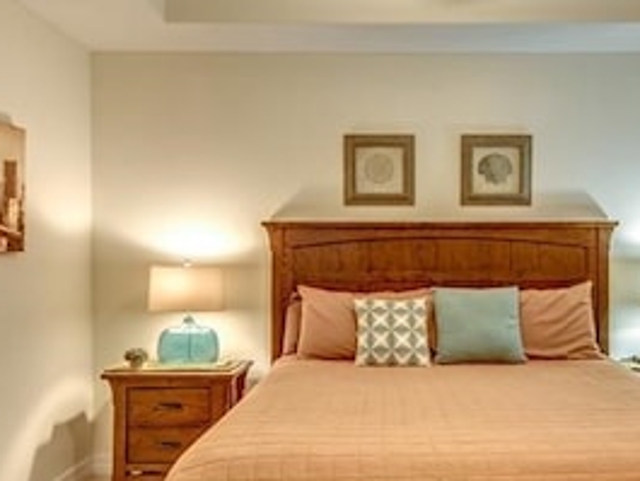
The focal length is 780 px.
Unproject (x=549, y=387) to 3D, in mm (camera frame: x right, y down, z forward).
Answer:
(865, 553, 2805)

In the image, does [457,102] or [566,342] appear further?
[457,102]

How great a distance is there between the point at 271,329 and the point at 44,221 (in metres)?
1.23

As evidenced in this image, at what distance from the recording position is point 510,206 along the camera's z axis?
14.1 feet

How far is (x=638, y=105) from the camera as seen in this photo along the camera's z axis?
4247 mm

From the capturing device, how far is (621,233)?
4.20 meters

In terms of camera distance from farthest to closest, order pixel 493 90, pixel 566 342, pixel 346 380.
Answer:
pixel 493 90 > pixel 566 342 > pixel 346 380

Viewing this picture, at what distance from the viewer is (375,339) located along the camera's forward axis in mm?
3602

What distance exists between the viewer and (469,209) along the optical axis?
4.33 m

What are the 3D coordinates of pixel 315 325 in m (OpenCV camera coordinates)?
(-0.01, 0.42, 3.84)

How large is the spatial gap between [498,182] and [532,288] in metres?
0.64

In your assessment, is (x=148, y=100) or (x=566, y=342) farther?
(x=148, y=100)

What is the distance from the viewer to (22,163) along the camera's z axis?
376 cm

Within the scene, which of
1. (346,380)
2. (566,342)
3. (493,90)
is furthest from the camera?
(493,90)

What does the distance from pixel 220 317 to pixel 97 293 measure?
2.27 ft

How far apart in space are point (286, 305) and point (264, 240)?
1.37ft

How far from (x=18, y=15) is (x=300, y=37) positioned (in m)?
1.27

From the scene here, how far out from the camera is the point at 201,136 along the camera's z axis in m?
4.52

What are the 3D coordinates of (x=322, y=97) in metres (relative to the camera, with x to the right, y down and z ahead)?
(0.04, -0.77, 4.45)

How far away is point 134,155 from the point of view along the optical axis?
4554 millimetres

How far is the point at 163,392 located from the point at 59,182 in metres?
1.20

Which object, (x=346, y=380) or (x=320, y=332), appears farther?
(x=320, y=332)

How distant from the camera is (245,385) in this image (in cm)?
432
